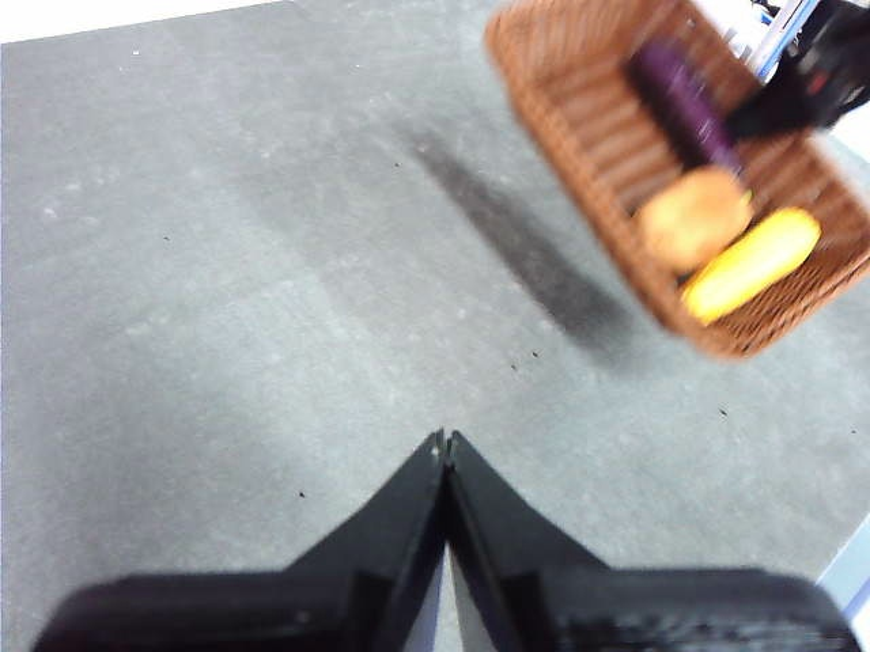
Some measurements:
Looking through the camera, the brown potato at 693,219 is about 17.0 in away.
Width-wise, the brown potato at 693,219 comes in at 2.4 in.
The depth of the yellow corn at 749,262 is 16.7 in.
